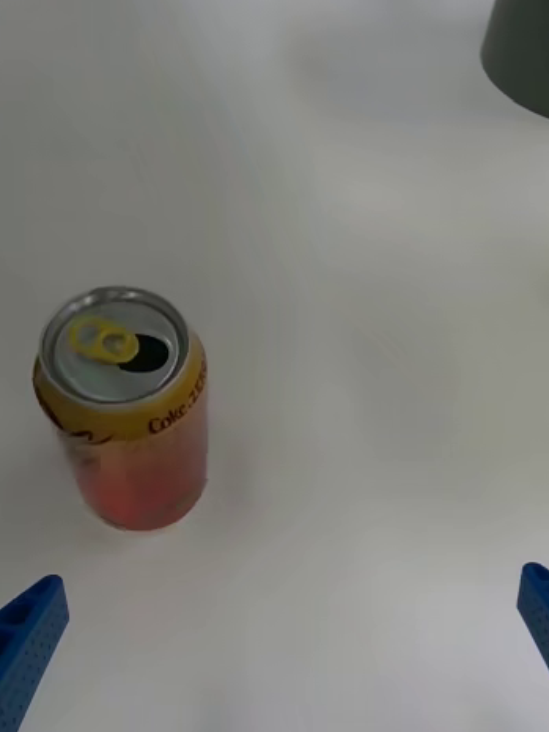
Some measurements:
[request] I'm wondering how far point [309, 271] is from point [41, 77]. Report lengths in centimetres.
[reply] Roughly 28.6 cm
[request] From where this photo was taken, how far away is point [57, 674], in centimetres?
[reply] Roughly 27.2 cm
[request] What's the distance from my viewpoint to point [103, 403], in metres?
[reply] Roughly 0.219 m
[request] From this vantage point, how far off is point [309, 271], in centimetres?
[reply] Roughly 43.2 cm
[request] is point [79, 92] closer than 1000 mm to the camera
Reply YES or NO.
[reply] YES
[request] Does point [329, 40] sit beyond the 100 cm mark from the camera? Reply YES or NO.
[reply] NO
